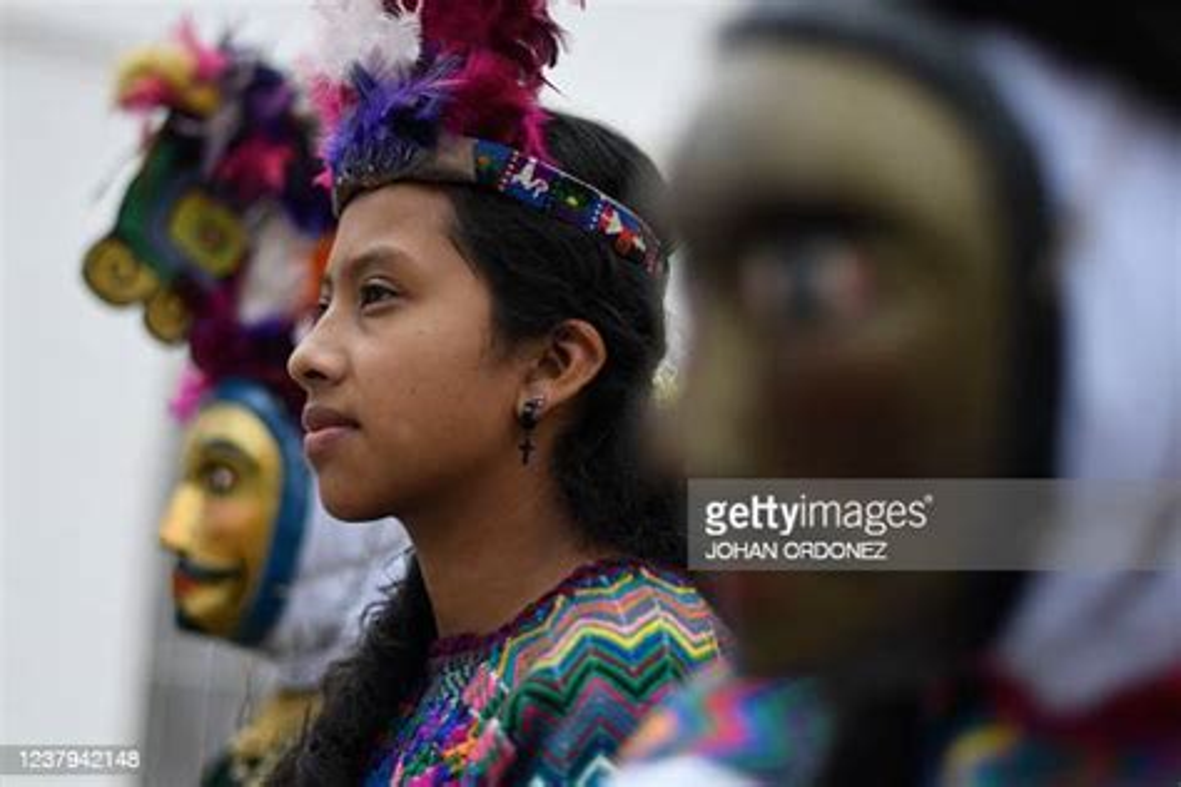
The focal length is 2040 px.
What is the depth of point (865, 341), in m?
0.991
